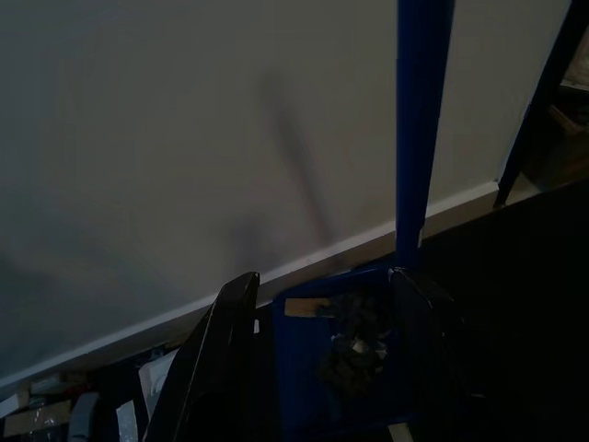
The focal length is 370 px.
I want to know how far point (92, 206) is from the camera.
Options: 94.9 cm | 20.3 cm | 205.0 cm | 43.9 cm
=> 43.9 cm
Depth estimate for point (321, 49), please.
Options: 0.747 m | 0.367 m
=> 0.367 m
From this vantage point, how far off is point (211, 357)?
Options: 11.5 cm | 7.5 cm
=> 7.5 cm
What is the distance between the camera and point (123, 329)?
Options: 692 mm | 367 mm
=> 692 mm
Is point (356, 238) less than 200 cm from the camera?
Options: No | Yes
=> Yes
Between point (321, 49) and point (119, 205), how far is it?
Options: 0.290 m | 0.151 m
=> 0.290 m
